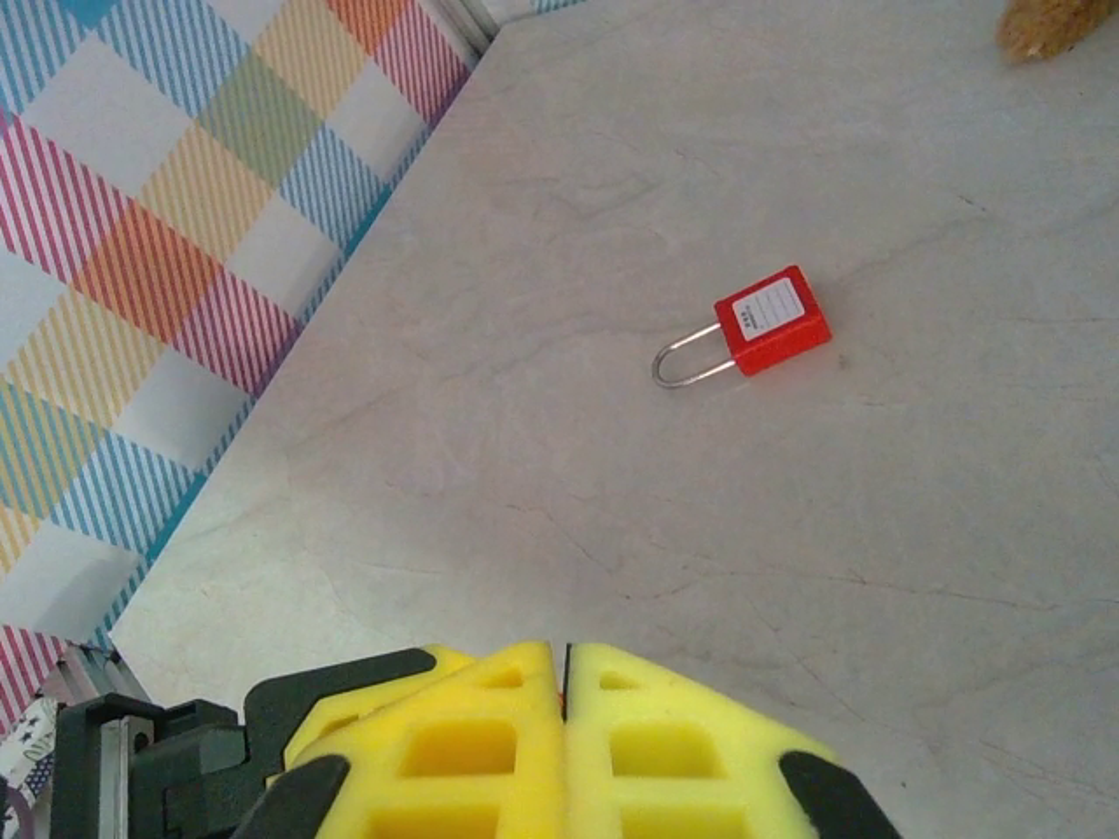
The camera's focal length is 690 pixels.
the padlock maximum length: 9 centimetres.
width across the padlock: 4 centimetres.
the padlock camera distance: 33 centimetres.
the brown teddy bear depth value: 32 centimetres.
